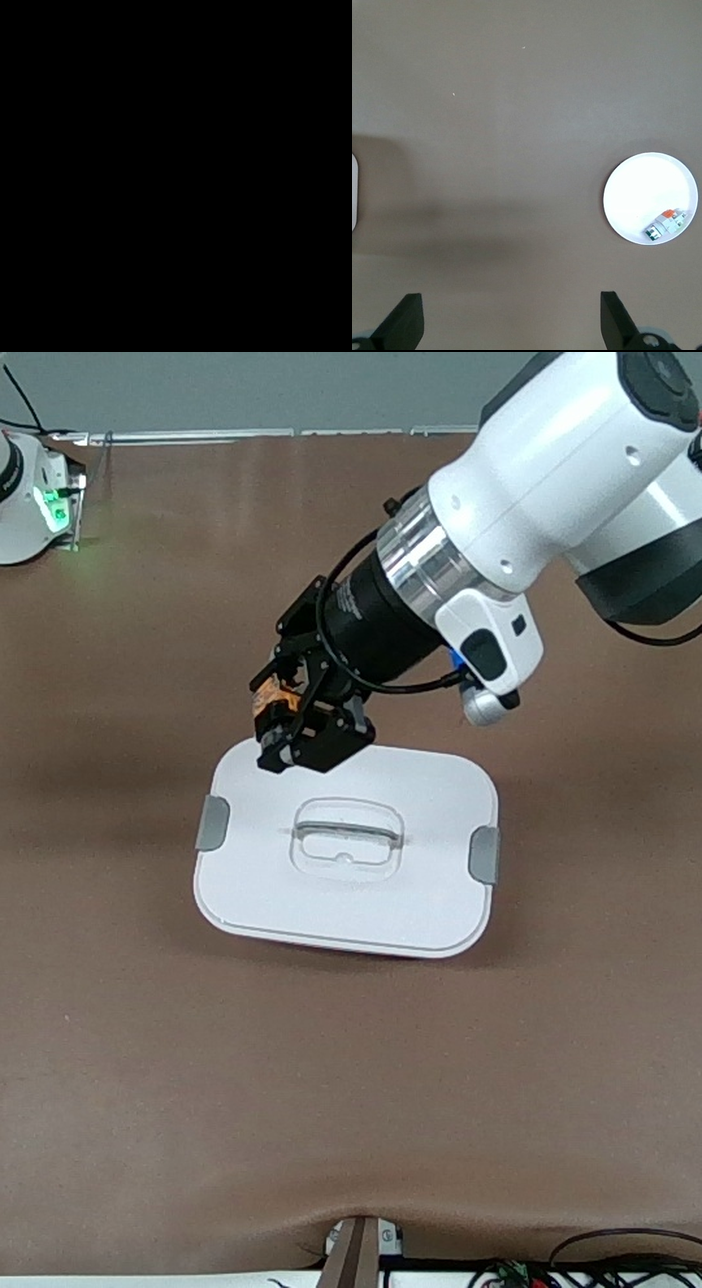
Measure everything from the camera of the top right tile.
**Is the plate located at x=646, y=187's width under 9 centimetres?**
No

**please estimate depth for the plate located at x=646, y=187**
0.604 metres

